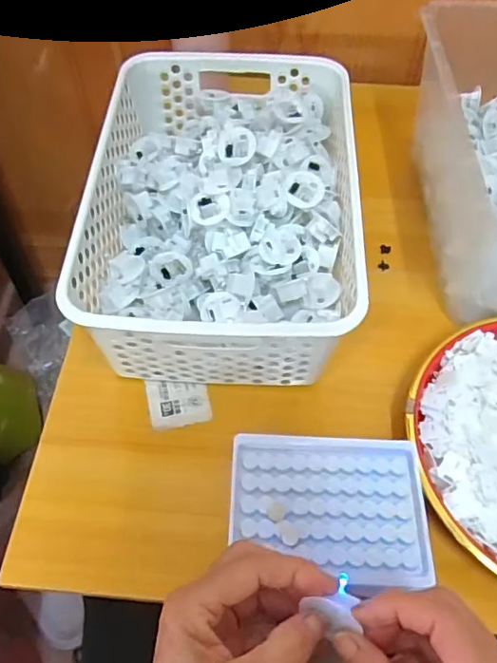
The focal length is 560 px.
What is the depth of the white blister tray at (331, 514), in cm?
38.1
